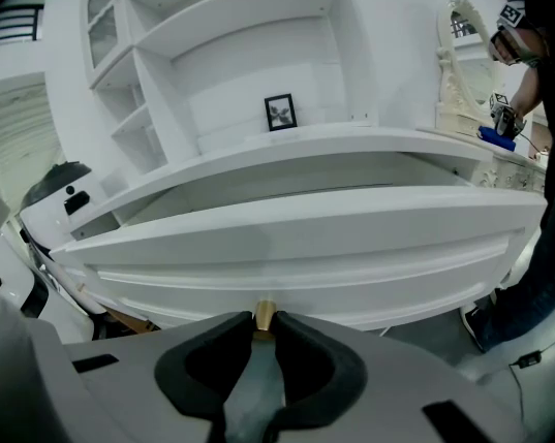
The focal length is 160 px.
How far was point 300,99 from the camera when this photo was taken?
0.59 m

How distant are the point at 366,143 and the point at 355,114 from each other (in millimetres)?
599

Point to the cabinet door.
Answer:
(365, 241)

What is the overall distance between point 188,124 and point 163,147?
0.757 ft

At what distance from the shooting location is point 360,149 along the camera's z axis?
0.444 ft

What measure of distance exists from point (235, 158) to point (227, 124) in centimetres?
66.8

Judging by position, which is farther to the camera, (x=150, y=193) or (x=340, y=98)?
(x=340, y=98)

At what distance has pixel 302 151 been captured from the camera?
0.462 feet

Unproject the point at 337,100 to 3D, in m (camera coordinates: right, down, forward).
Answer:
(0.266, -0.527, 0.583)

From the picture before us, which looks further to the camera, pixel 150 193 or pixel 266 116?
pixel 266 116

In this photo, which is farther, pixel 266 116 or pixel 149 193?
pixel 266 116

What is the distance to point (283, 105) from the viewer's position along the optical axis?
0.60 metres

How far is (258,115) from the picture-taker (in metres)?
0.63

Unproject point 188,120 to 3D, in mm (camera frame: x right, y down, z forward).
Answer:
(-411, -494, 619)

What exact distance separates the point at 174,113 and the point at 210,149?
23.7 centimetres

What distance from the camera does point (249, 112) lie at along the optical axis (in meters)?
0.63

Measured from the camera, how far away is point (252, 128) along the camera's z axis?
0.66 meters

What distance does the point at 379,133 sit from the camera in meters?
0.13
